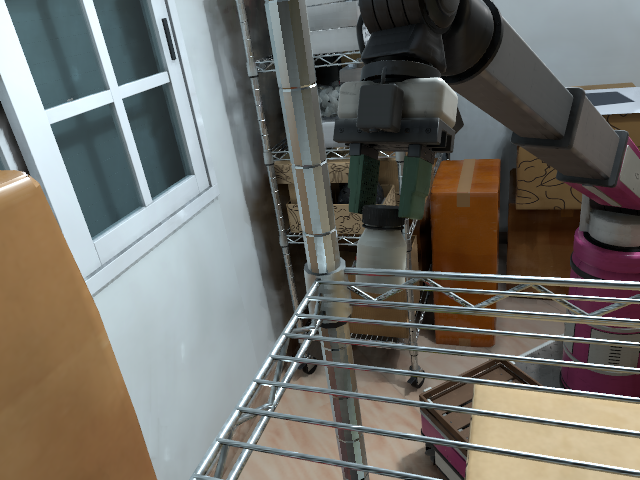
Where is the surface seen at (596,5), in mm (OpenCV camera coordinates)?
(1255, -1064, 2332)

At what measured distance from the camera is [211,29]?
165.4 centimetres

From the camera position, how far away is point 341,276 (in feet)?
1.25

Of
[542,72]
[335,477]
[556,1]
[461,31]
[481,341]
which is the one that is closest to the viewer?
[461,31]

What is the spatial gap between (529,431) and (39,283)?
0.41 metres

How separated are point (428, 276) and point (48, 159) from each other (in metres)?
0.99

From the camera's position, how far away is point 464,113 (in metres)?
2.73

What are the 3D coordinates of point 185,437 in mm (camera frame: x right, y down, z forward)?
(-415, 609, 1586)

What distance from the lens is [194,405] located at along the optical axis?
1.63m

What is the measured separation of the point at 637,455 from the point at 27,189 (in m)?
0.50

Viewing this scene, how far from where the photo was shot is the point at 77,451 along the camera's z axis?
484 mm

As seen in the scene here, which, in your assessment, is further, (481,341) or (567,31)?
(567,31)

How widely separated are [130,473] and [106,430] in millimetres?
70

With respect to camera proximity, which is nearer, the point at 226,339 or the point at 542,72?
the point at 542,72

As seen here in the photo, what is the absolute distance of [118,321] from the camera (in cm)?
129.8

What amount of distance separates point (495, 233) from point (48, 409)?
1755 mm

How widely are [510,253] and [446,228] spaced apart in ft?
1.87

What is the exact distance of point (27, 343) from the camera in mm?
430

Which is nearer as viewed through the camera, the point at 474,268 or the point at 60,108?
the point at 60,108

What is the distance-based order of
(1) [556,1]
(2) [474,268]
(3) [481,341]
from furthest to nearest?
(1) [556,1] → (3) [481,341] → (2) [474,268]

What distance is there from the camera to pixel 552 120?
69.0 cm

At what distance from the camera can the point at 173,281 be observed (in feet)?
4.94

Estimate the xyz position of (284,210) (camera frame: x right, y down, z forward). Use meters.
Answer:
(-0.154, -0.128, 2.230)
